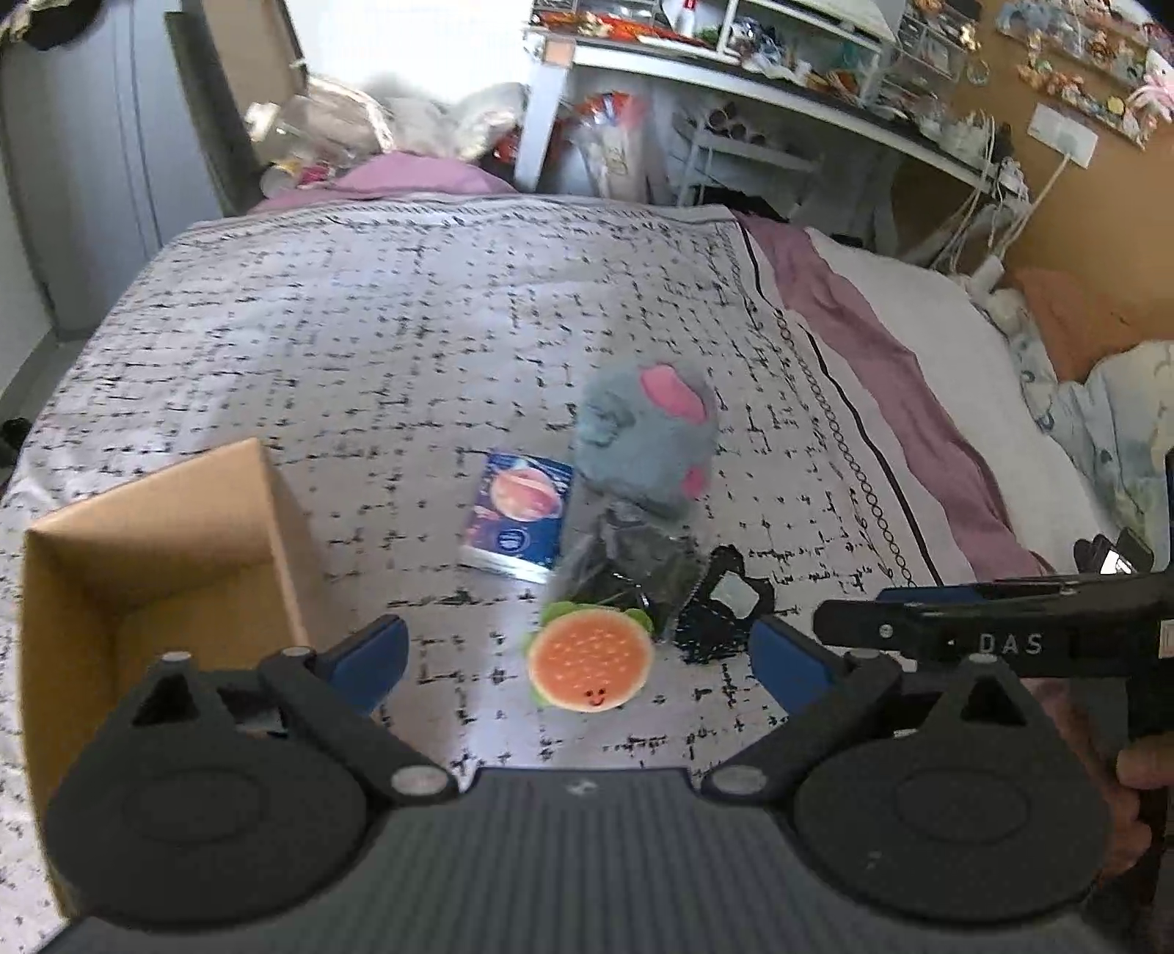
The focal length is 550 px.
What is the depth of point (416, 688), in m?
0.255
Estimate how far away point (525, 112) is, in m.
0.685
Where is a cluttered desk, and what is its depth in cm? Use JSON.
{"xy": [771, 66], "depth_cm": 63.9}
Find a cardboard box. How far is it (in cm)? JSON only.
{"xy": [158, 543], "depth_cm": 22.5}
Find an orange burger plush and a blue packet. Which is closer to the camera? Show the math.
Orange burger plush: pixel (588, 668), depth ≈ 23.9 cm
Blue packet: pixel (521, 509), depth ≈ 30.2 cm
Comparison: 23.9 < 30.2
Closer: orange burger plush
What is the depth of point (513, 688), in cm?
26.0
